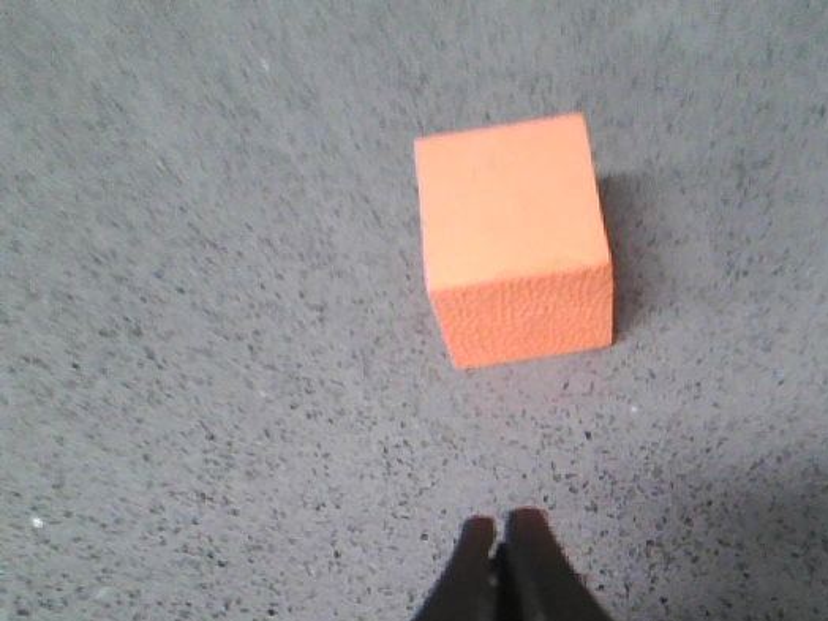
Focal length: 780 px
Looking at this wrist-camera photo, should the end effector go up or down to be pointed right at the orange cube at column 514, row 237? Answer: up
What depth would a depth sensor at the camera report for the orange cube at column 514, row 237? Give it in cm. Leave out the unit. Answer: 24.7
